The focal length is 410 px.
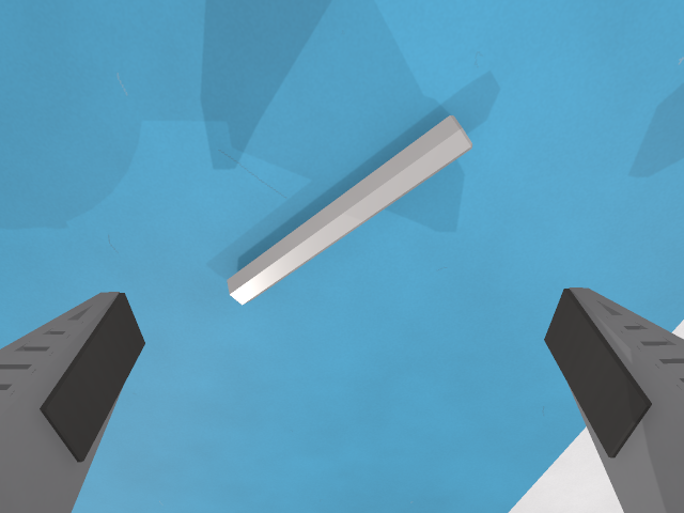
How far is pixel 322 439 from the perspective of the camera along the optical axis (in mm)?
163

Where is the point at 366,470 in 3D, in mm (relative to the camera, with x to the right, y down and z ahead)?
(10, 92, 175)

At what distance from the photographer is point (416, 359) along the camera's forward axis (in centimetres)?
13.6

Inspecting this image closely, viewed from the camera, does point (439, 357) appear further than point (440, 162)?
Yes

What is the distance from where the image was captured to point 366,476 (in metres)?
0.178

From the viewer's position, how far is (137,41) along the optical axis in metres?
0.084

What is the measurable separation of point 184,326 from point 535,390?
12.2 cm

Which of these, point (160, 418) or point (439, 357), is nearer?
point (439, 357)

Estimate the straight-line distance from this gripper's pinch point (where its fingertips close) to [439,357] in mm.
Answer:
58

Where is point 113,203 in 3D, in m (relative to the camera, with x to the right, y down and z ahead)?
(-0.059, -0.014, 0.106)

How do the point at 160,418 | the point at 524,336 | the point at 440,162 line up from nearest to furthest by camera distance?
1. the point at 440,162
2. the point at 524,336
3. the point at 160,418

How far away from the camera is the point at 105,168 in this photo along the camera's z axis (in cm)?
10.0

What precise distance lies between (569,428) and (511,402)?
30mm

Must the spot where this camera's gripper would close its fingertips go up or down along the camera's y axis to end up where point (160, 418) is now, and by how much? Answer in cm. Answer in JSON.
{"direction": "down", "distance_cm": 4.9}

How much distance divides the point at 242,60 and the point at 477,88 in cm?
5.1

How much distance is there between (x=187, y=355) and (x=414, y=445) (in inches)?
3.76

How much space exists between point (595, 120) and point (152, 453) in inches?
7.66

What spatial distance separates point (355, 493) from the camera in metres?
0.186

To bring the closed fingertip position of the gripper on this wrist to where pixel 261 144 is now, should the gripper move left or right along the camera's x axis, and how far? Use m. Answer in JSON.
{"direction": "left", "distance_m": 0.020}

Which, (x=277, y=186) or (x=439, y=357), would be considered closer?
(x=277, y=186)

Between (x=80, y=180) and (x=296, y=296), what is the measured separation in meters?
0.064

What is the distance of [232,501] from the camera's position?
0.632 feet

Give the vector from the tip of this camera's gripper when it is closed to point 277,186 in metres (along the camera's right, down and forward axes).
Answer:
(-0.017, -0.031, 0.011)

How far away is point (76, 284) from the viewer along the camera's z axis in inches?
4.76

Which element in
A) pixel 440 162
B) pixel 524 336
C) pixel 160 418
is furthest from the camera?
pixel 160 418

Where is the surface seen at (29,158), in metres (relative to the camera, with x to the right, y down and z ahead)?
(-0.076, -0.024, 0.099)

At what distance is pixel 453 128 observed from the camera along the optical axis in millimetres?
86
